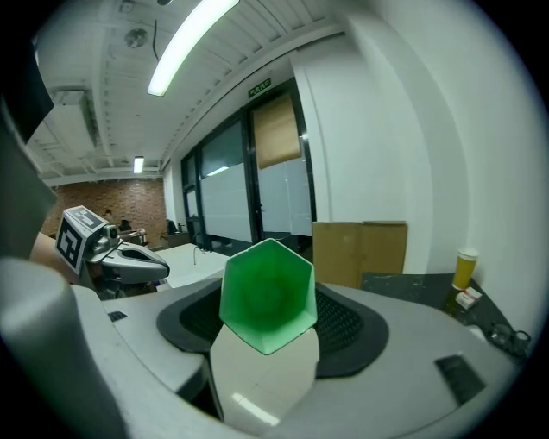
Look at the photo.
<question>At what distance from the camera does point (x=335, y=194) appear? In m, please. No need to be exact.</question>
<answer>0.8 meters</answer>
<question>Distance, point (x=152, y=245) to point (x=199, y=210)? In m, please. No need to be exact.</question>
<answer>2.7 meters</answer>
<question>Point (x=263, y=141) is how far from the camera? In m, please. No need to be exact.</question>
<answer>1.5 meters</answer>
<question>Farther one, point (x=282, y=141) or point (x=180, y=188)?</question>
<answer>Point (x=180, y=188)</answer>
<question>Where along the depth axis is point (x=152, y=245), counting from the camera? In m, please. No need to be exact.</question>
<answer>3.3 meters</answer>
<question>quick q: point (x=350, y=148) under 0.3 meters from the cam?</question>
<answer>No</answer>
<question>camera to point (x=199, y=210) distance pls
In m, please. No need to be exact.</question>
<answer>2.6 meters</answer>
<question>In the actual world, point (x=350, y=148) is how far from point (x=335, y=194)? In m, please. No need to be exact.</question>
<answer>0.3 meters</answer>
